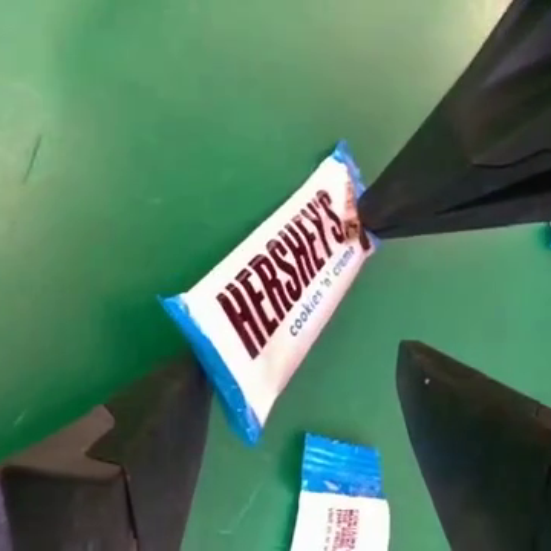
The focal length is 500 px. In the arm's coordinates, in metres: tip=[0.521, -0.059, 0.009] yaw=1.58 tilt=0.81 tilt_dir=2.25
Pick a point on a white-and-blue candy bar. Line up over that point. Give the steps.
White-and-blue candy bar: pixel (279, 291)
Where the gripper would land: (304, 365)
Gap right in the picture ≈ -0.007 m
Gap up in the picture ≈ 0.016 m
Picture right, in the arm's axes = (cos(yaw), sin(yaw)) = (cos(1.58), sin(1.58)) = (-0.009, 1.000)
Picture up, in the arm's axes = (-sin(yaw), cos(yaw)) = (-1.000, -0.009)
Move = gap right × picture right + gap up × picture up = -0.007 × (-0.009, 1.000) + 0.016 × (-1.000, -0.009) = (-0.016, -0.007) m
Goal = tip + move = (0.521, -0.059) + (-0.016, -0.007) = (0.505, -0.066) m
Distance to move = √((-0.016)² + (-0.007)²) = 0.017 m
Already lined up (within 0.02 m)? 0.017 < 0.02, so yes
